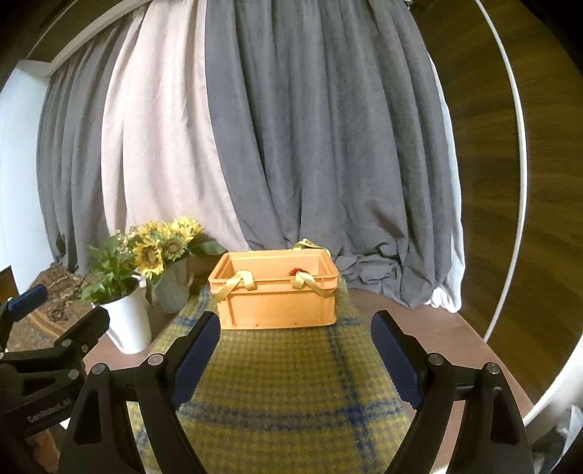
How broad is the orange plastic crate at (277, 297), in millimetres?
Just about 280 millimetres.
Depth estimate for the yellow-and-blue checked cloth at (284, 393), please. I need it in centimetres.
I'd estimate 34.0 centimetres.
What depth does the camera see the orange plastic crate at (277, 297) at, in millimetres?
That's 496 millimetres.
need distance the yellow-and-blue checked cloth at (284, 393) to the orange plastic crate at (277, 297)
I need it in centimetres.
Roughly 21.7 centimetres in a straight line.
